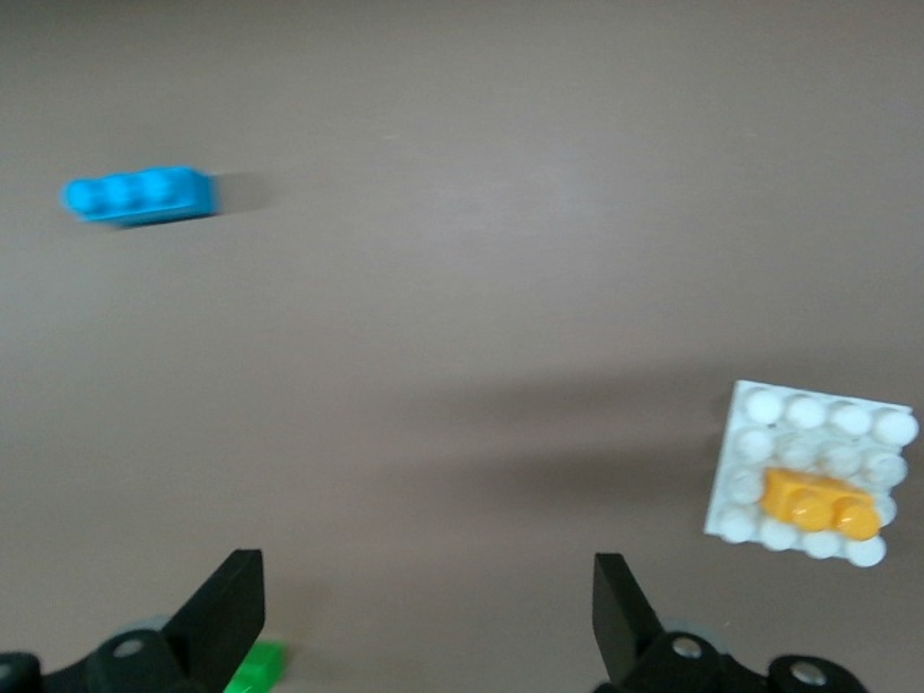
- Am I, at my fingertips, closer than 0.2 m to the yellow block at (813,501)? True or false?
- false
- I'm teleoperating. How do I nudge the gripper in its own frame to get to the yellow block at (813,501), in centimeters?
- 25 cm to the right, then 6 cm down, then 22 cm forward
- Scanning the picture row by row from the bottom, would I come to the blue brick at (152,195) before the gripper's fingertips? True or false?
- false
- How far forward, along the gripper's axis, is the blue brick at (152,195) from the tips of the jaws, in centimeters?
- 28 cm
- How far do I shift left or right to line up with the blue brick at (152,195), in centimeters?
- 23 cm to the left
